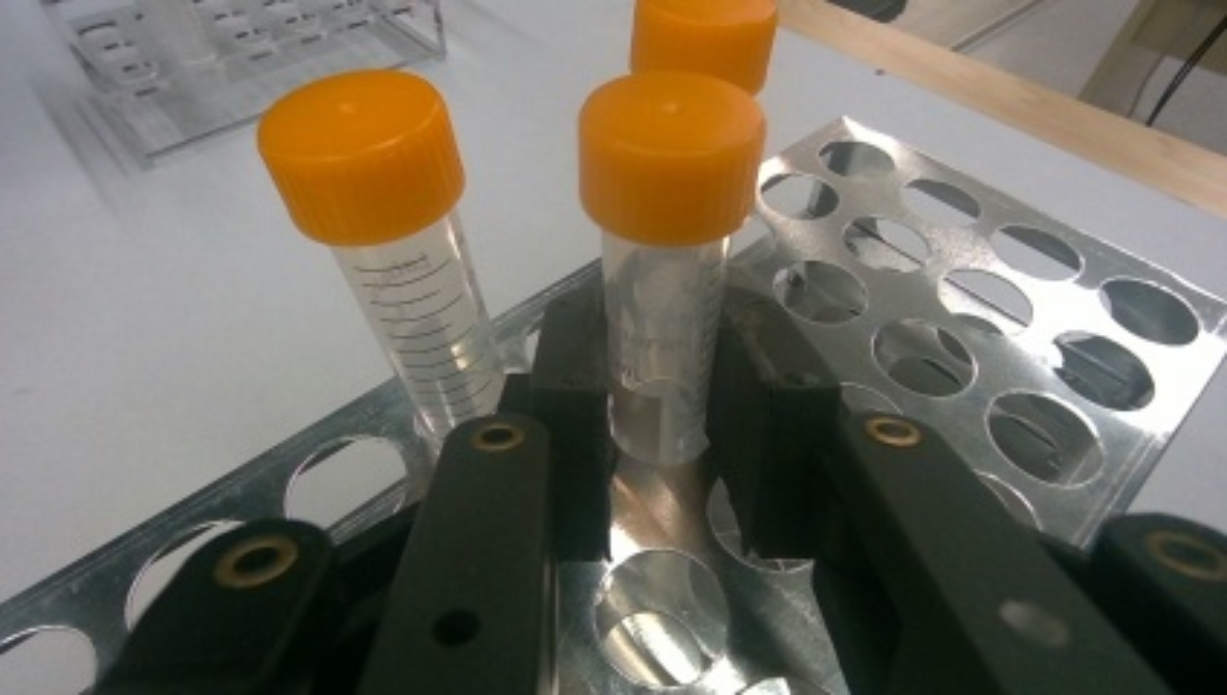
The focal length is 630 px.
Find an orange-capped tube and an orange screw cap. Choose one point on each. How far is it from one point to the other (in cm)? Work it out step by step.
Orange-capped tube: pixel (669, 123), depth ≈ 6.0 cm
Orange screw cap: pixel (710, 36), depth ≈ 8.6 cm
Gap in the image plane ≈ 2.3 cm
Depth gap = 8.6 − 6.0 = 2.6 cm
Total distance = √(gap in the image plane² + depth gap²) = √(2.3² + 2.6²) = 3.5 cm
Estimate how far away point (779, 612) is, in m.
0.079
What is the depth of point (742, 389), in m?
0.082
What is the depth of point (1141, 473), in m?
0.106
